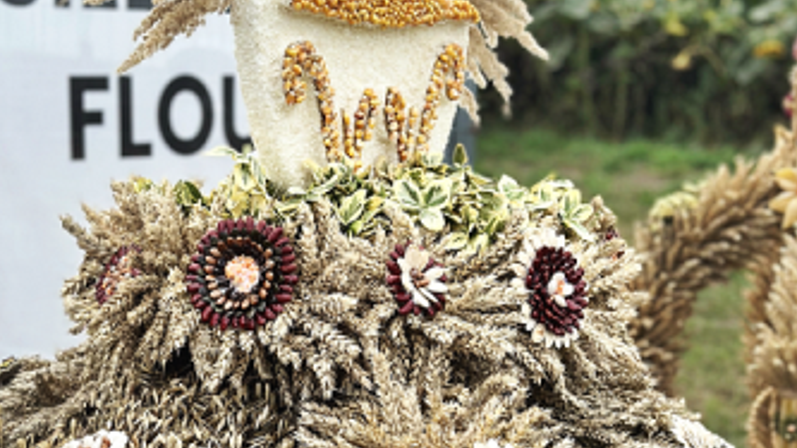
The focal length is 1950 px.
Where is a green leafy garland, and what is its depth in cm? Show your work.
Location: (400, 190)
Edge pixels: (137, 185), (606, 209)
Span in the image = √((606 - 137)² + (209 - 185)²) = 470 px
Physical span ≈ 42.9 cm
Distance from the camera = focal length × physical span / span in the image = 1950 × 42.9 / 470 = 178.0 cm
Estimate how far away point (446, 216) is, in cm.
177.7
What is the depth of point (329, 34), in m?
1.806
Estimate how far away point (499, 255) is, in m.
1.759
